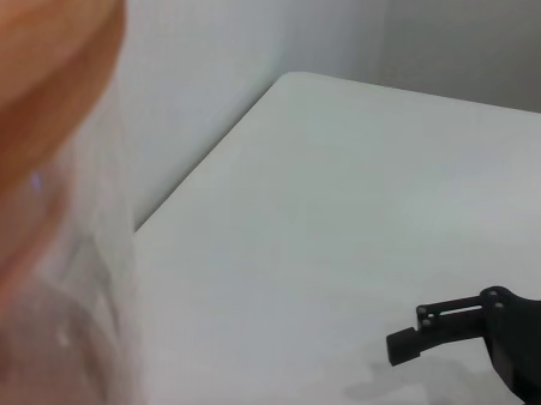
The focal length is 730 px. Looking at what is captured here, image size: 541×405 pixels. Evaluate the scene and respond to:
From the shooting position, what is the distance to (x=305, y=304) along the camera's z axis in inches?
19.53

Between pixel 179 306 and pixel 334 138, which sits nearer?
pixel 179 306

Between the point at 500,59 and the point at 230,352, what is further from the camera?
the point at 500,59

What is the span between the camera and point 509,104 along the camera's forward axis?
1.249 meters

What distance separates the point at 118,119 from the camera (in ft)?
1.704

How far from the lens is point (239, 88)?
2.391 feet

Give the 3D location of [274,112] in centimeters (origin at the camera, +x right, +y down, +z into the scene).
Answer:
(0.4, -9.1, 73.9)

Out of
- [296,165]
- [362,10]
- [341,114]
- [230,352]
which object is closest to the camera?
[230,352]

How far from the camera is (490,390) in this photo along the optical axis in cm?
43.3

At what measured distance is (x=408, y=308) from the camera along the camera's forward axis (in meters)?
0.495

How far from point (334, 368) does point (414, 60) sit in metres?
0.912

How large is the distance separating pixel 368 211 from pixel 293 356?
0.177 meters

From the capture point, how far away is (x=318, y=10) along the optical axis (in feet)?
2.947

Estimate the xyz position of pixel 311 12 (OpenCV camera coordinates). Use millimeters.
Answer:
(49, -226, 876)

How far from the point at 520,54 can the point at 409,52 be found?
181 mm

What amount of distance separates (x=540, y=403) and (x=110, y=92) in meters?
0.334

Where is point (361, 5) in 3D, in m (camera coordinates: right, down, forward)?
(0.134, -0.289, 1.079)

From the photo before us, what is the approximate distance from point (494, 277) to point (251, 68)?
0.345m

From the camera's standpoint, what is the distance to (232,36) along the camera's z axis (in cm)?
68.3

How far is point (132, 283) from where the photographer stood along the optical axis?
1.647 feet

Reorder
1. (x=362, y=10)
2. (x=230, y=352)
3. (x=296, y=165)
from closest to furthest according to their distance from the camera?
(x=230, y=352) → (x=296, y=165) → (x=362, y=10)

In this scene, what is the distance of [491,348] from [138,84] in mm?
325

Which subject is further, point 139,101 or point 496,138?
point 496,138
